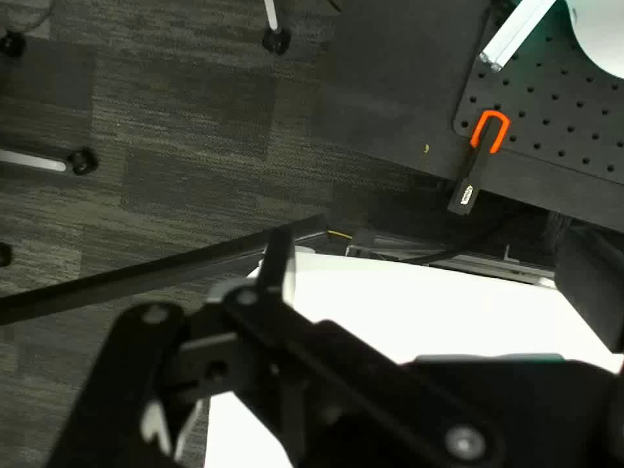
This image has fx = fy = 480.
Find the real distance, not the image one, between point <224, 215> and point <307, 23>.
(a) 0.6 metres
(b) 0.4 metres
(a) 0.6 metres
For the log: distance between point <444, 57> and point <71, 203>?
(a) 1.4 metres
(b) 0.4 metres
(c) 0.2 metres
(d) 0.7 metres
(a) 1.4 metres
Let me know the depth of point <224, 215>.
(a) 0.8 metres
(b) 1.5 metres
(b) 1.5 metres
Point <41, 279>: how much farther than point <307, 23>?
(a) 0.2 metres
(b) 0.1 metres
(a) 0.2 metres
Can you tell how far point <225, 154> is from the camera?
(a) 1.0 metres
(b) 1.5 metres
(b) 1.5 metres
Depth estimate for point <71, 203>, please.
(a) 1.6 metres
(b) 0.7 metres
(c) 1.0 metres
(a) 1.6 metres
Distance between point <312, 169> and point <41, 279> please
(a) 3.8 metres
(b) 1.0 metres
(c) 0.5 metres
(d) 1.9 metres
(b) 1.0 metres
